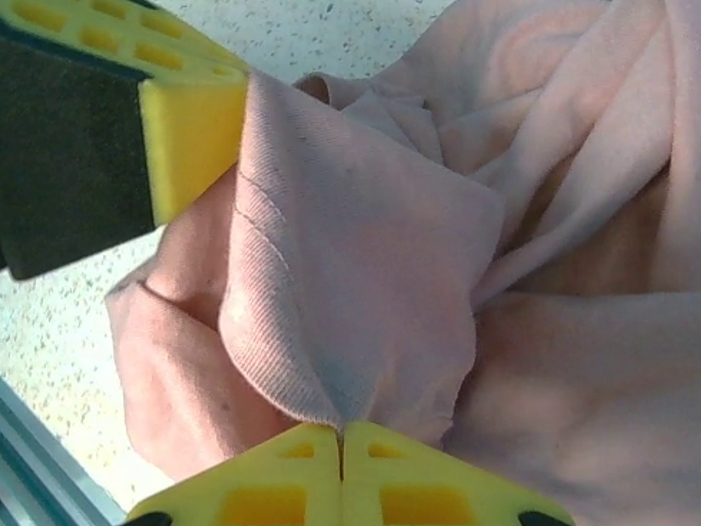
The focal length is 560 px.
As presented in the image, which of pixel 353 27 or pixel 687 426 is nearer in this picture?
pixel 687 426

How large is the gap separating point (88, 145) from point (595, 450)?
163mm

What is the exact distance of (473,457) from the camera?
188 mm

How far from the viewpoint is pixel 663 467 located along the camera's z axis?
6.42 inches

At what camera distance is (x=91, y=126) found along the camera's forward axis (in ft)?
0.35

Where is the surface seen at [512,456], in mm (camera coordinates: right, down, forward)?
(52, 62, 184)

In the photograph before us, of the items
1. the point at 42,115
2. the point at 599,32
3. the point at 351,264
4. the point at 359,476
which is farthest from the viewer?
the point at 599,32

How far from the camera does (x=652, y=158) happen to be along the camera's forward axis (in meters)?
0.17

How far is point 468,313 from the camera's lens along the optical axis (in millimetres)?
164

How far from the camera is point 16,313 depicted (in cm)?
37.4

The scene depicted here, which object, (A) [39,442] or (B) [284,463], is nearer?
(B) [284,463]

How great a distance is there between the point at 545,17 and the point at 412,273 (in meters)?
0.13

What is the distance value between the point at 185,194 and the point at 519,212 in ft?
0.39

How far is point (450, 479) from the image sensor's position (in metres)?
0.07

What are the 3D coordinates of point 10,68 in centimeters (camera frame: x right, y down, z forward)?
(-6.0, -3.4, 9.6)

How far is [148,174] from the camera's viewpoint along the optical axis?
4.55 inches

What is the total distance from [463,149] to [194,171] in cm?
12.8

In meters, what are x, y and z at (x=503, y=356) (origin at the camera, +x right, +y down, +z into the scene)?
(0.051, 0.031, 0.191)

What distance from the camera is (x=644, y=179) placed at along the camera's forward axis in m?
0.17

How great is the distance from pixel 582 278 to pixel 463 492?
5.44 inches

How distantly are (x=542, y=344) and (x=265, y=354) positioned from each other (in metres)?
0.12

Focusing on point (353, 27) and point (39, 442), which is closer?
point (353, 27)

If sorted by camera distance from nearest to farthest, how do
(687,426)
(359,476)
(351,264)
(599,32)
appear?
1. (359,476)
2. (351,264)
3. (687,426)
4. (599,32)
